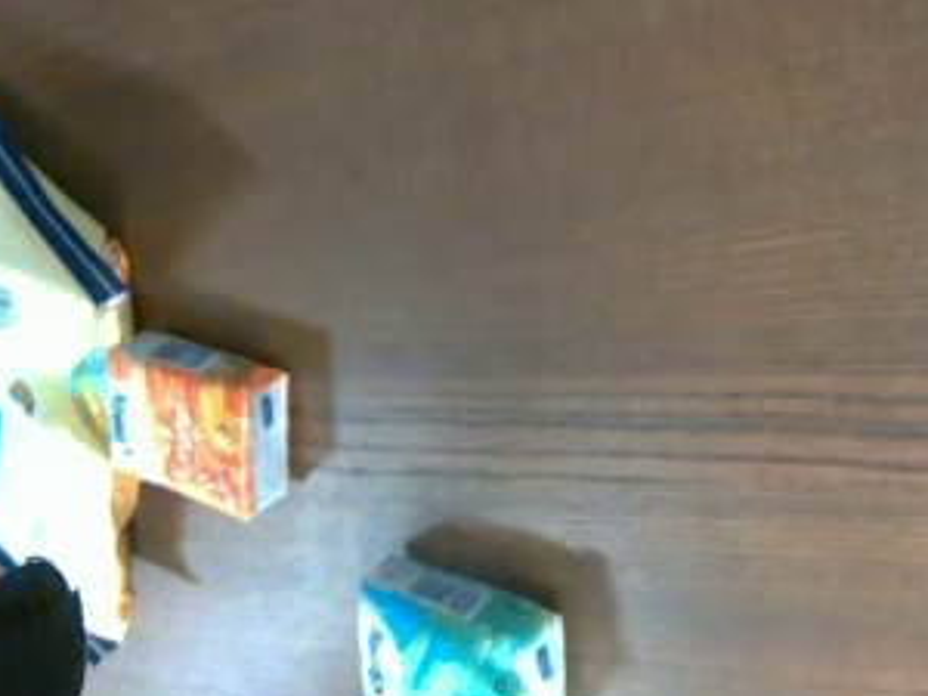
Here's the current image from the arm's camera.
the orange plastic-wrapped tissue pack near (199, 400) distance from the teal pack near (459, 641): 0.129 metres.
